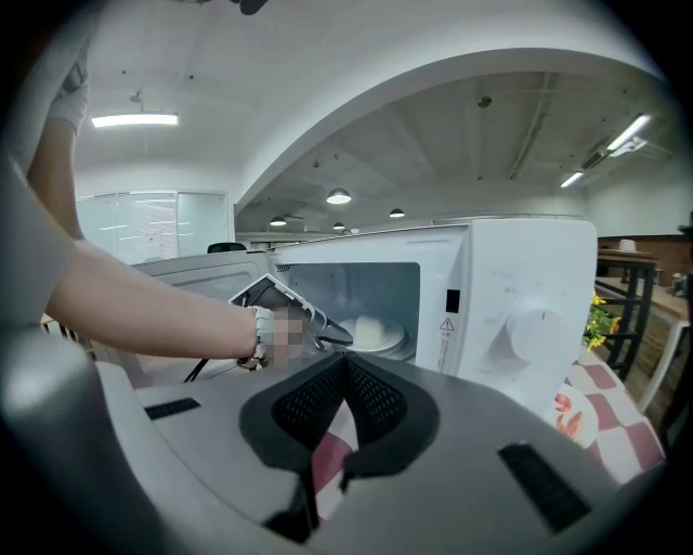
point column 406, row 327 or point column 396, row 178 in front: point column 406, row 327
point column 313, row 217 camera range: 5.66 m
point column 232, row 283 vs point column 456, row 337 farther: point column 232, row 283
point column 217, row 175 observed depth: 2.25 m
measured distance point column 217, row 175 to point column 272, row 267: 3.52 m
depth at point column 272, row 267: 0.32 m
